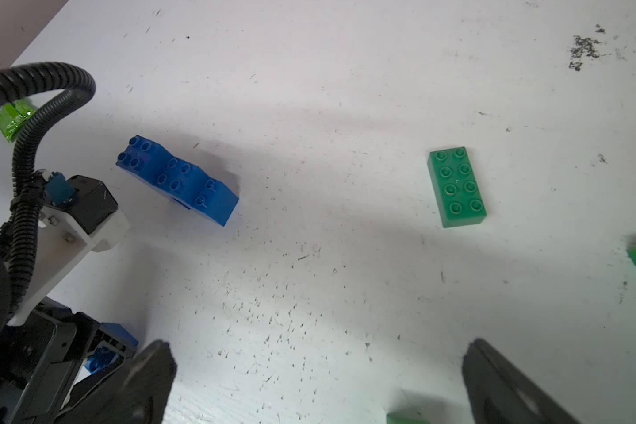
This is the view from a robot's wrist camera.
Q1. What's the distance to the blue lego assembly at 177,178 from the camera position?
A1. 26.9 centimeters

Q2. How much left-right adjustment before the fingers are lined up with the blue lego assembly at 177,178?
A2. 12.9 centimeters left

